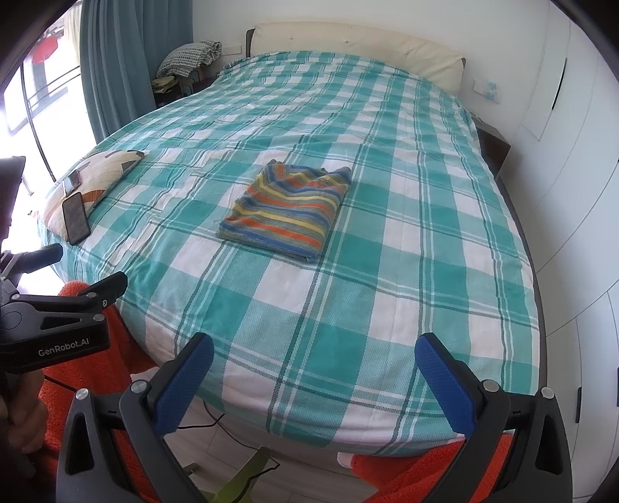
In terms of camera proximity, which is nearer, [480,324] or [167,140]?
[480,324]

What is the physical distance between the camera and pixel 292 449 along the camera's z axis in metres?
0.569

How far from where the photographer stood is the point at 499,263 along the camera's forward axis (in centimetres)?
40.1

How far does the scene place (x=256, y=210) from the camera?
0.434m

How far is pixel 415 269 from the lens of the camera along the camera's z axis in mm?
397

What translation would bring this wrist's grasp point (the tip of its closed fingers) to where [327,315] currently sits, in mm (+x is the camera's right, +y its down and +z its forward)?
(21, 35, 211)

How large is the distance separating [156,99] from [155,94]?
55 millimetres

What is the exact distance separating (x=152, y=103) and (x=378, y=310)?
2358 millimetres

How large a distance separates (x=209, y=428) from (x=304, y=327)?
0.595 meters

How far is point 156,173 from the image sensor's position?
0.554m

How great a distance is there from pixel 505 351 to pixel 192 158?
2.869ft

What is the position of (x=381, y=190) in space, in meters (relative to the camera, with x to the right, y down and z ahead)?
(0.159, -0.172, 0.514)

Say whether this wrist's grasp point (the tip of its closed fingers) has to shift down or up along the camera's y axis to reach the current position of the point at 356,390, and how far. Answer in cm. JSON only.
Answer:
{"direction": "down", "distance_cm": 13.1}

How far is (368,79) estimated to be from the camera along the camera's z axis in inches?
43.67

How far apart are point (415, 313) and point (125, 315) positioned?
0.516m

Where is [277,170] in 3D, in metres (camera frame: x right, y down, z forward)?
(-0.079, -0.218, 0.515)

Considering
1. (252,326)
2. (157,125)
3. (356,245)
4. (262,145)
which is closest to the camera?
(252,326)

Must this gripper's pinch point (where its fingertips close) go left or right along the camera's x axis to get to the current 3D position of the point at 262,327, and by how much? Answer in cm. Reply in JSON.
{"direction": "left", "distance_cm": 7.1}

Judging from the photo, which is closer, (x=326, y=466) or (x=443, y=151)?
(x=326, y=466)

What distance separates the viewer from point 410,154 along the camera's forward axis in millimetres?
625

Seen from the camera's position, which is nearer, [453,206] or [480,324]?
[480,324]

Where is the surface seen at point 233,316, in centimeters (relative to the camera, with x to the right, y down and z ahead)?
(-11.5, 7.5, 33.3)

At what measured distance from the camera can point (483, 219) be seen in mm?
475

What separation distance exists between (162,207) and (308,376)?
0.484 metres

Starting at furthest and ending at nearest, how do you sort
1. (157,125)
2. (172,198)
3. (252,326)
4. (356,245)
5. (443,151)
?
1. (157,125)
2. (443,151)
3. (172,198)
4. (356,245)
5. (252,326)

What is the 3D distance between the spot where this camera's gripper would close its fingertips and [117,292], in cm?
14.6

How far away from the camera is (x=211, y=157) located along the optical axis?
580 millimetres
